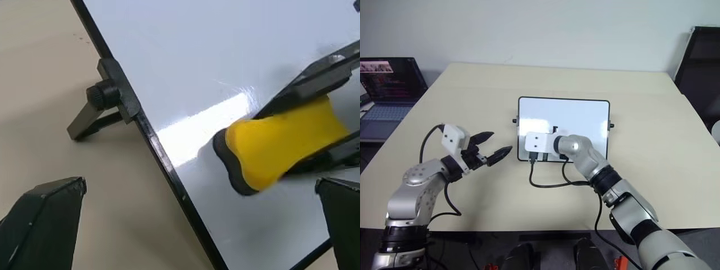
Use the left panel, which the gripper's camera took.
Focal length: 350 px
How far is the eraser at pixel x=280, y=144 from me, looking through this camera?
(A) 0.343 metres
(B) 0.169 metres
B

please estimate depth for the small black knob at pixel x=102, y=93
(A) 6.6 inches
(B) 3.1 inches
A

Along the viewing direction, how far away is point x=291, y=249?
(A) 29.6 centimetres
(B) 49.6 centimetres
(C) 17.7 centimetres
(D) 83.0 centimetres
C

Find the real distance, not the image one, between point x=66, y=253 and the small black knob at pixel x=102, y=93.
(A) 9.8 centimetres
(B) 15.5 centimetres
A

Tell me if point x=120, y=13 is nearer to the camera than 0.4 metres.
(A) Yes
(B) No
A

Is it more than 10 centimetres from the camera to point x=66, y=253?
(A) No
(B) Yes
A

